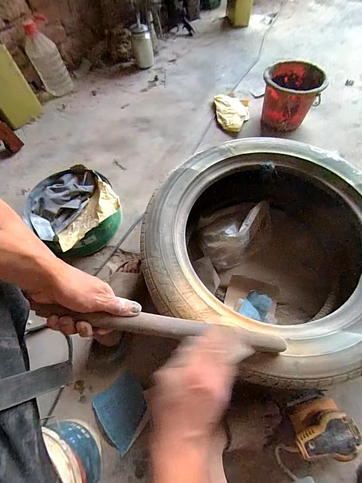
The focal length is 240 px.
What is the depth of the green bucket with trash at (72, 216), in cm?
73.9
